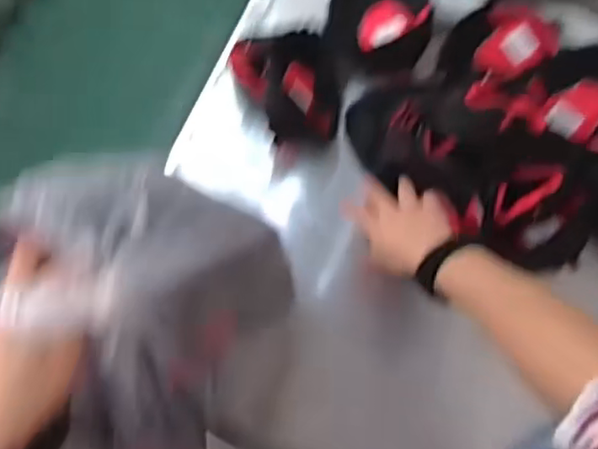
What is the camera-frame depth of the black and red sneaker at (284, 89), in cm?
77.8
